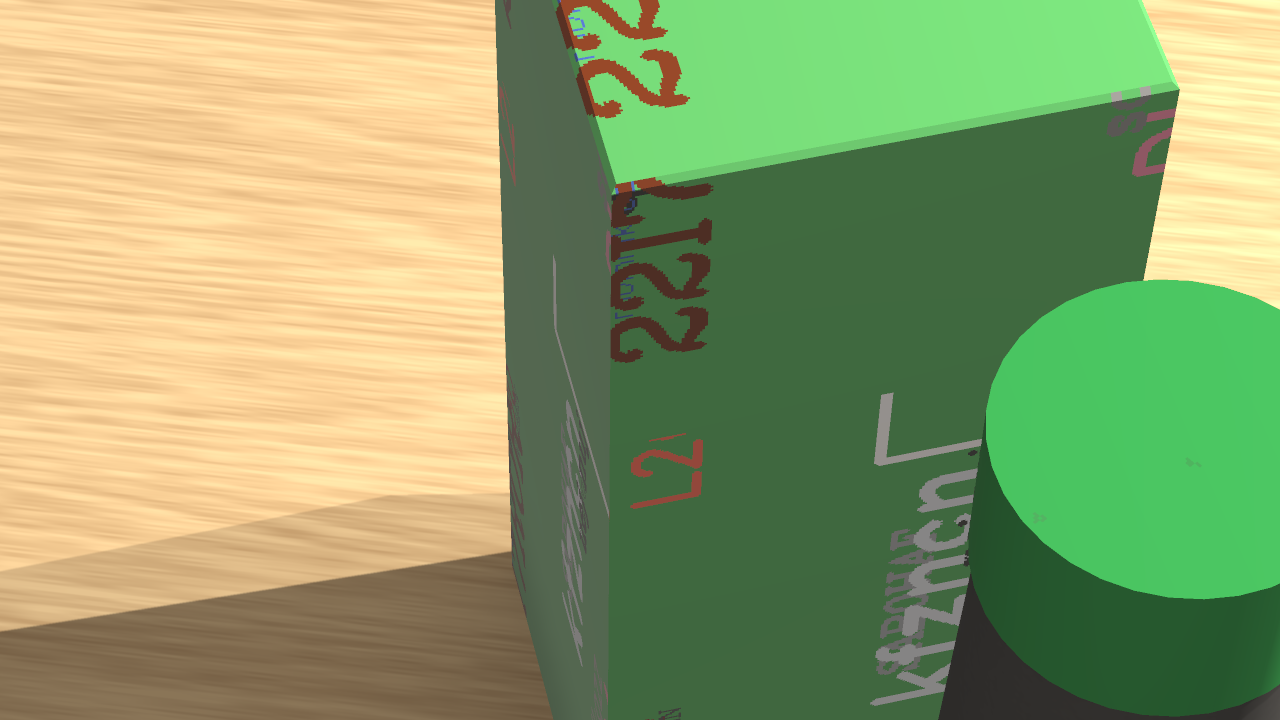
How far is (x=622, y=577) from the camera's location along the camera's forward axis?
528 millimetres

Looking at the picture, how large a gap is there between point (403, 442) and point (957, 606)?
5.43 inches

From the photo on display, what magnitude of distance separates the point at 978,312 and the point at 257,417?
200 millimetres

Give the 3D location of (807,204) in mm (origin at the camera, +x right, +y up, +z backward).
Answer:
(20, 19, -470)

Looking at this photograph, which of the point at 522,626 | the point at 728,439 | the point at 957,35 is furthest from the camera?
the point at 522,626

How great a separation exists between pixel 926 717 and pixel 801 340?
0.106m

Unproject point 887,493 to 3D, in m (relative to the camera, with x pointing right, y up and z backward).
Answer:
(0.034, -0.018, -0.527)

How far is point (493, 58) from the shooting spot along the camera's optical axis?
0.712 metres

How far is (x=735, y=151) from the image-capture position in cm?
46.2

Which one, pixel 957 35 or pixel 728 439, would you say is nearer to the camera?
pixel 957 35

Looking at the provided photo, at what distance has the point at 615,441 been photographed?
19.71 inches

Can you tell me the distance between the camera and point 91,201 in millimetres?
691

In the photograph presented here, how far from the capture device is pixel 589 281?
1.611 feet

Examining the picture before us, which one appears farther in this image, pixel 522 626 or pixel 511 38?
pixel 522 626

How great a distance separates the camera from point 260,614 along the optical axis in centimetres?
64.0

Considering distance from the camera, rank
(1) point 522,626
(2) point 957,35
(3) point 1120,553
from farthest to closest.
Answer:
(1) point 522,626
(2) point 957,35
(3) point 1120,553

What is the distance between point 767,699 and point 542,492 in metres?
0.049

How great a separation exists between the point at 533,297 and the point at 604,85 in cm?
8.6

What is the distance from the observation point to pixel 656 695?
555mm

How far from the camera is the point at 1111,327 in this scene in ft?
0.989

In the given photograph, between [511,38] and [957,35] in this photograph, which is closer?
[957,35]

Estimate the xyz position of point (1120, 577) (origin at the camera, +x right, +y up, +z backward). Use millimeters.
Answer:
(36, -16, -288)

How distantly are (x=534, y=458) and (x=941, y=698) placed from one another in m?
0.072
